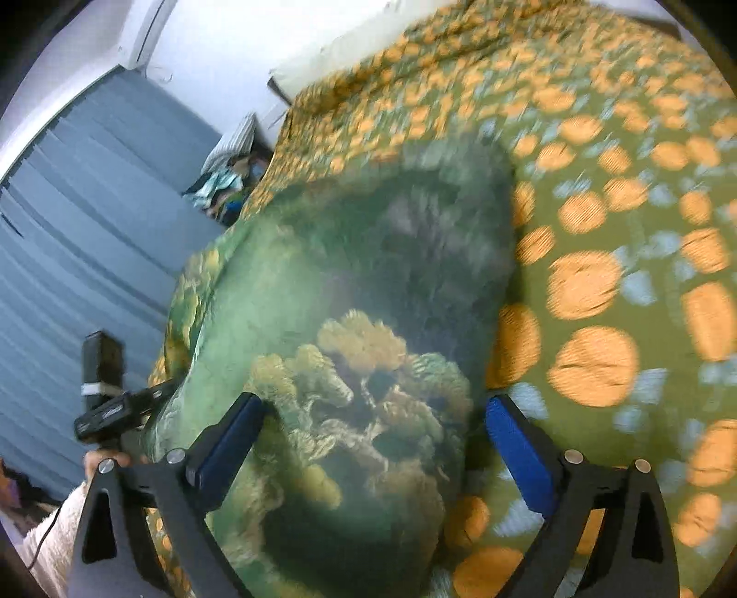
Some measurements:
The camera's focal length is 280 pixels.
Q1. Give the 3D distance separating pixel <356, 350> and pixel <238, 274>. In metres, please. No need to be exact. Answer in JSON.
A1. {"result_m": 0.1}

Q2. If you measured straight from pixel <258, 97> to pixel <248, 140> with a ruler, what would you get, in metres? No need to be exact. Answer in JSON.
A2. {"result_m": 0.3}

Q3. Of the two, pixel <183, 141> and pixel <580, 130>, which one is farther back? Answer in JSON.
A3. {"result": "pixel <183, 141>"}

